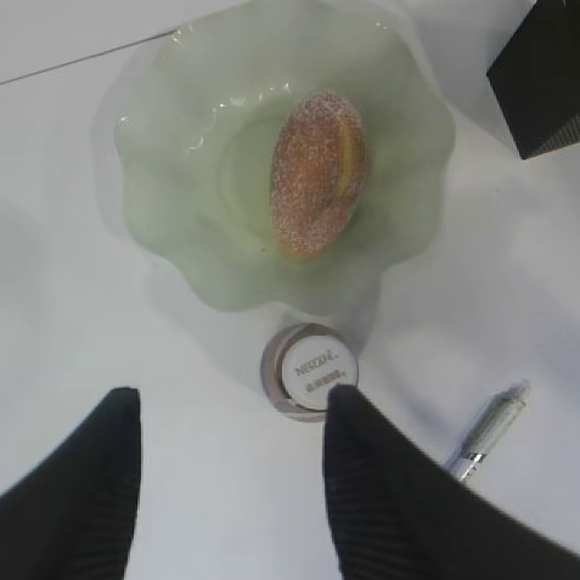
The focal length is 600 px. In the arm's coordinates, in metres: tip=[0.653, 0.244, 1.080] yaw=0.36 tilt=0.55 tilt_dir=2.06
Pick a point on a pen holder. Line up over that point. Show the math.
Pen holder: pixel (548, 75)
Going straight down, the gripper lands at: (260, 394)
Offset right in the image ≈ 0.176 m
Offset up in the image ≈ 0.193 m
Image right, in the arm's axes = (cos(yaw), sin(yaw)) = (cos(0.36), sin(0.36)) = (0.936, 0.352)
Image up, in the arm's axes = (-sin(yaw), cos(yaw)) = (-0.352, 0.936)
Move = offset right · image right + offset up · image up = 0.176 · (0.936, 0.352) + 0.193 · (-0.352, 0.936) = (0.097, 0.243) m
New position = tip + move = (0.653, 0.244) + (0.097, 0.243) = (0.750, 0.487) m
Distance to move = √(0.097² + 0.243²) = 0.262 m
Lined up before the move (within 0.02 m)? 0.262 ≥ 0.02, so no
